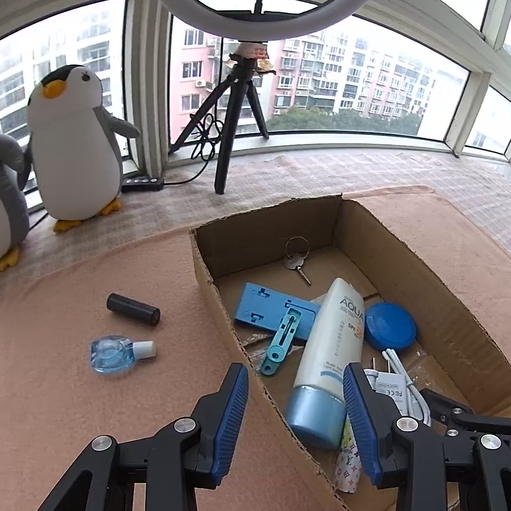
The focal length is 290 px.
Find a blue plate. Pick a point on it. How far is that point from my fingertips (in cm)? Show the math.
Where the fingertips would meet: at (295, 371), depth ≈ 13.1 cm
Blue plate: at (265, 308), depth ≈ 23.3 cm
Ahead = object depth - fingertip depth = 23.3 - 13.1 = 10.2 cm
Right of the fingertips ≈ -2.5 cm
Down from the fingertips ≈ -2.5 cm
Total distance = √(ahead² + right² + down²) = √(10.2² + (-2.5)² + (-2.5)²) = 10.8 cm
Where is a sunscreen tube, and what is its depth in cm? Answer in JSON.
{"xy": [330, 355], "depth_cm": 19.0}
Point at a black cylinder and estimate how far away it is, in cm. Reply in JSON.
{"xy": [134, 309], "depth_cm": 21.4}
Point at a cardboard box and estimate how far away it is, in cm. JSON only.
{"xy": [439, 287], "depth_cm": 22.3}
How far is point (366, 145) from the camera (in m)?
0.582
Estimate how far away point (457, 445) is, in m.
0.068
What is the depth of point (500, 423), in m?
0.131
